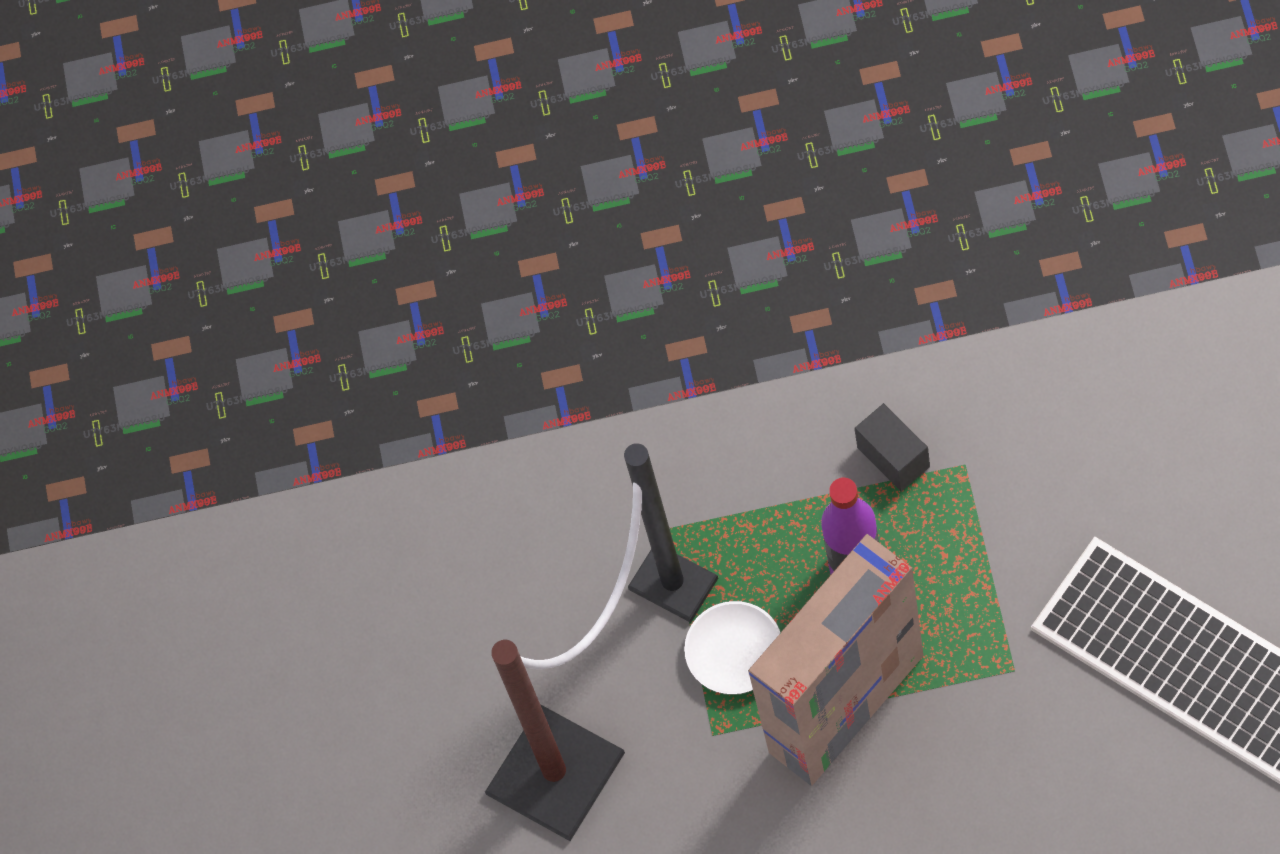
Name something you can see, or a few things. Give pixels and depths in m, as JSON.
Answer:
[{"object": "bowl", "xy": [728, 645], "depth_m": 4.396}, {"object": "box", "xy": [838, 659], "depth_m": 4.101}]

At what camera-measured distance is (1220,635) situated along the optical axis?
4.324 meters

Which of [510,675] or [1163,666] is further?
[1163,666]

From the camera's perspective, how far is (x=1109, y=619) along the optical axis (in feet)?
14.256

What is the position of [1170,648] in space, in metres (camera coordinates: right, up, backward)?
(0.589, -0.246, -4.324)

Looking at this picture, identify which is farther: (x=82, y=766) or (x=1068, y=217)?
(x=1068, y=217)

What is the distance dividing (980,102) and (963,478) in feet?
4.032

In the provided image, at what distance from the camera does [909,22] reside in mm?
5617

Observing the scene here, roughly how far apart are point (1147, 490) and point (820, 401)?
1.281 ft

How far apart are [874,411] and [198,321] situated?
4.748 ft

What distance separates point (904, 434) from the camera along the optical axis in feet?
14.472

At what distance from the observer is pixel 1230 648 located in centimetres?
432.0

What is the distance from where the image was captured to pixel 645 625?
442.1 centimetres

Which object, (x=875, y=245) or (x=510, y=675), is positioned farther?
(x=875, y=245)

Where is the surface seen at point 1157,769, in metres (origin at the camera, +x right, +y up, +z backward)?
(0.570, -0.377, -4.289)

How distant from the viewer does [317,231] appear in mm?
5590

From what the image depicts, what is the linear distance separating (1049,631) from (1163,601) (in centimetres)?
13.1

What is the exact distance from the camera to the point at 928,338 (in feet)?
17.783
